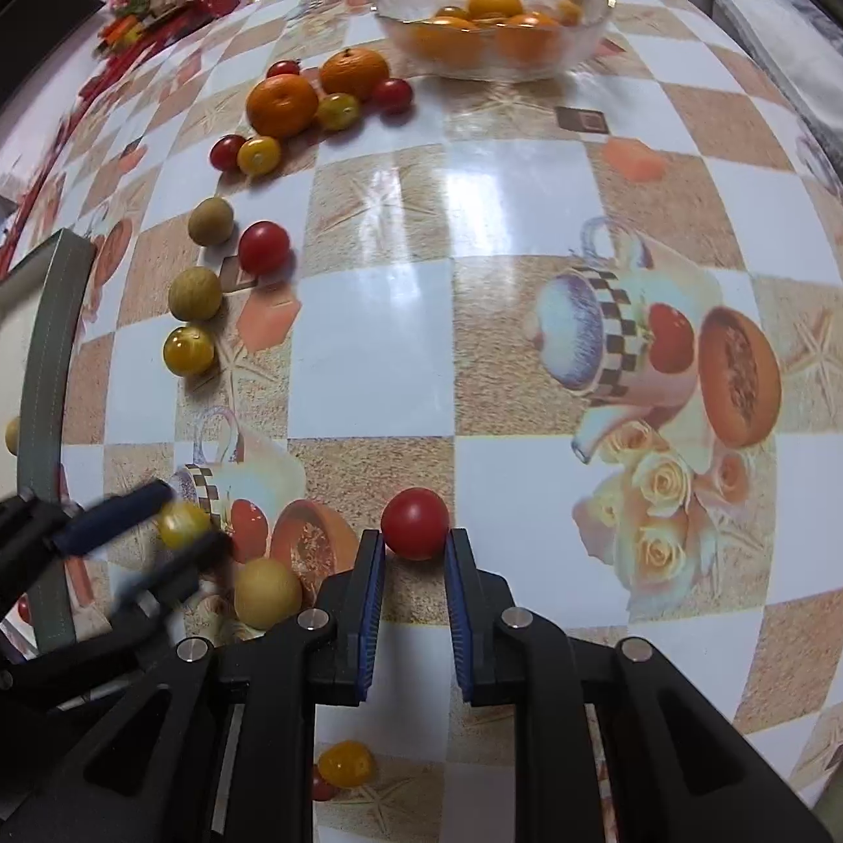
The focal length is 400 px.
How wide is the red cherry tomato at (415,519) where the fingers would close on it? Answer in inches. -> 0.8 inches
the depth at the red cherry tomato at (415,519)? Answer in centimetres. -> 11.3 centimetres
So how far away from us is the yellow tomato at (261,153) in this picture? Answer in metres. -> 0.147 metres
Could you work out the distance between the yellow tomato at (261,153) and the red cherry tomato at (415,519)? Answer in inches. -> 7.2 inches
